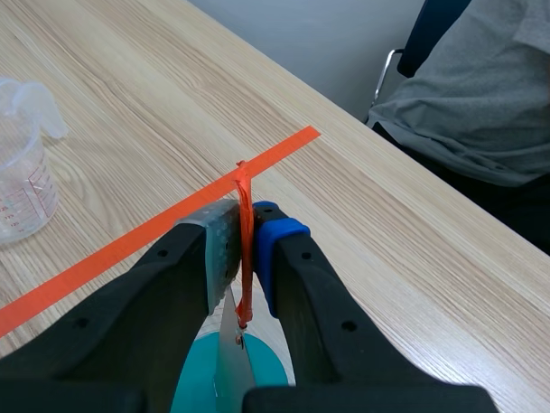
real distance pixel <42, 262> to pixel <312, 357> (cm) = 28.8
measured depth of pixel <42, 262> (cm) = 28.2
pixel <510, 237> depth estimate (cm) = 37.8
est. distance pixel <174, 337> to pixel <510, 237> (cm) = 40.5
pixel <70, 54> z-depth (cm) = 44.1
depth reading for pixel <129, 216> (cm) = 32.0
